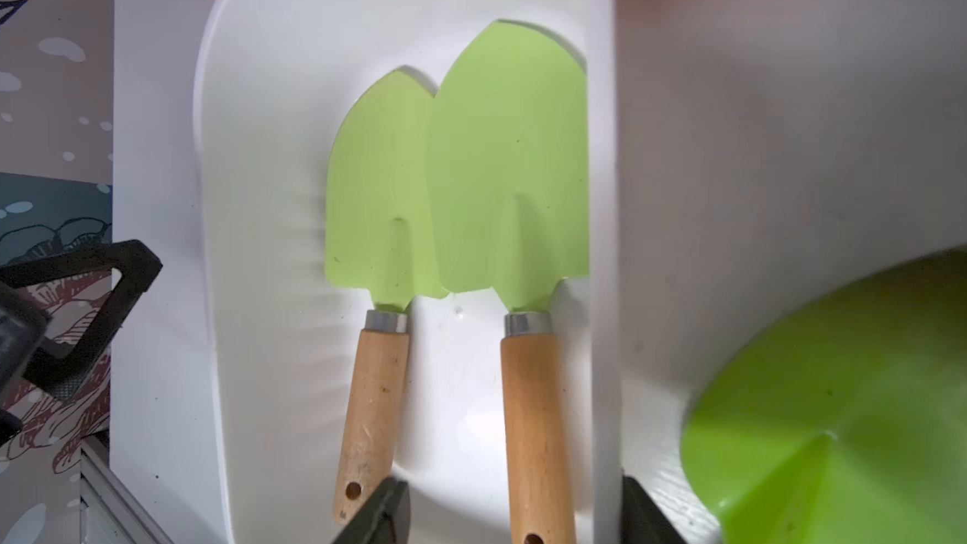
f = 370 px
How far must I push the gripper forward so the fingertips line up with the shovel at pixel (379, 234) in m? 0.094 m
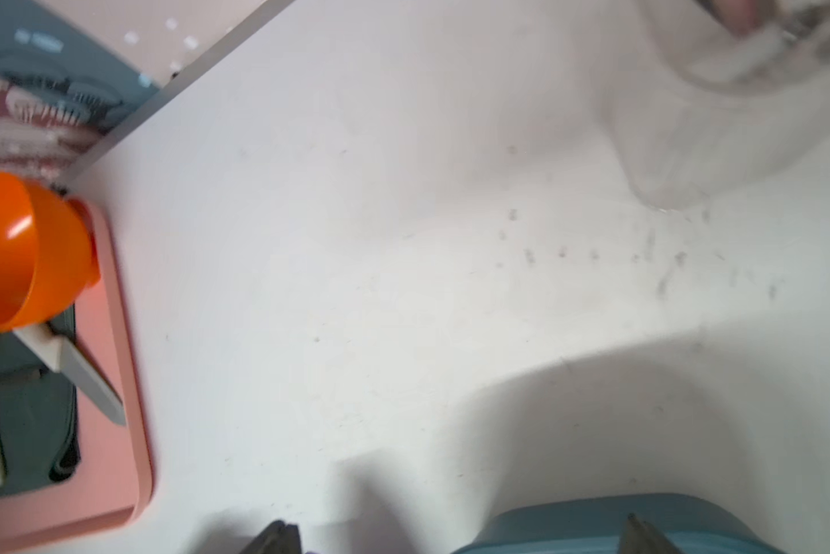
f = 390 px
How far must I push the gripper forward so the fingertips line up with the knife at pixel (58, 353) in m? 0.222 m
